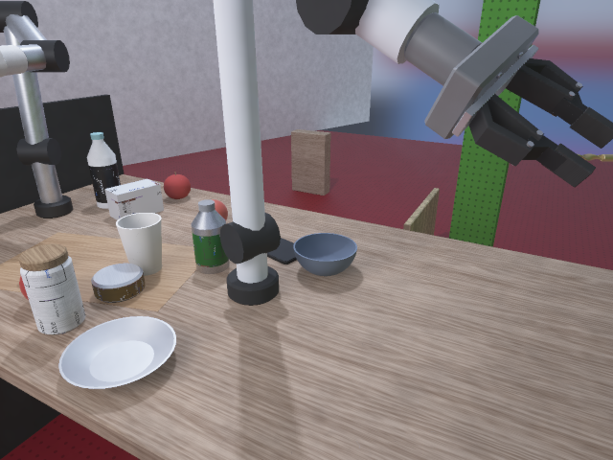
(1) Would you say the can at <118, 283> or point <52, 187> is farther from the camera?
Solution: The farther one is point <52, 187>.
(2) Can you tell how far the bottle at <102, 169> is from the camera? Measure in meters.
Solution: Looks like 1.110 m.
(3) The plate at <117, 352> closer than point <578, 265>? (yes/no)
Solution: yes
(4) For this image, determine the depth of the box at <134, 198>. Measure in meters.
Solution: About 1.067 m from the camera.
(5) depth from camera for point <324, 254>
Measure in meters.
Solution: Roughly 0.883 m from the viewpoint.
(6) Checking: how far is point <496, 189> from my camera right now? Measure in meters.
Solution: Estimated at 1.691 m.
